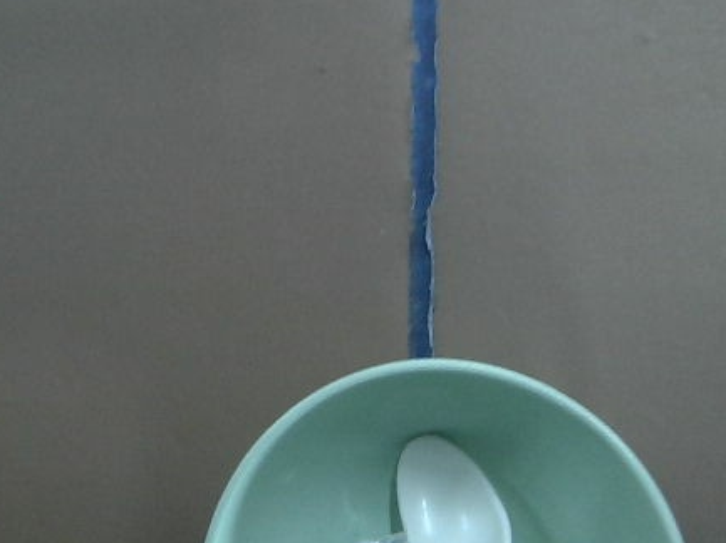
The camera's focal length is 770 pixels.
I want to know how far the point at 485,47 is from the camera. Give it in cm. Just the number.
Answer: 28.5
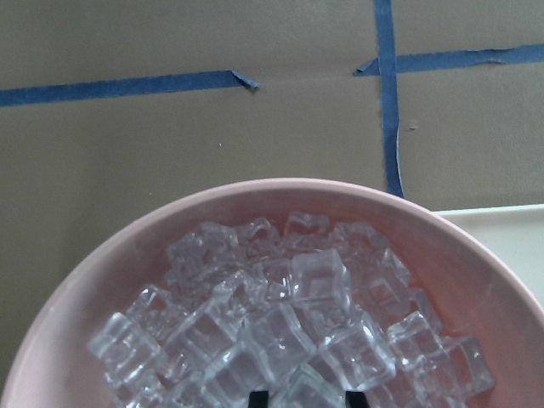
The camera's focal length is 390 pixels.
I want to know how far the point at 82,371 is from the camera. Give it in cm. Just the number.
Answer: 16.5
